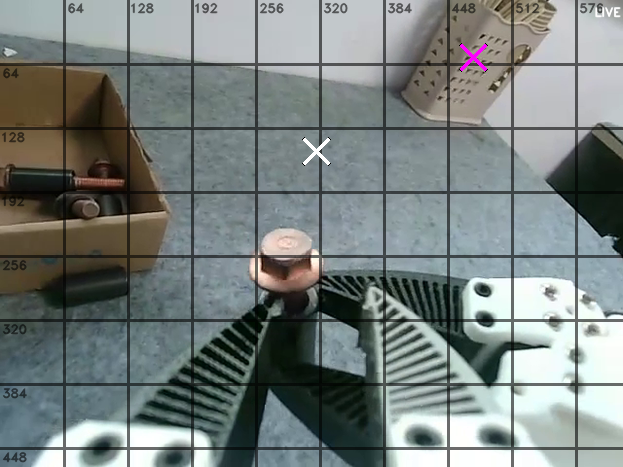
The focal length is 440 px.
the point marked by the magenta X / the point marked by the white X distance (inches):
12.4
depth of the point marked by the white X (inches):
18.4
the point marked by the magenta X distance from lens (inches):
24.4
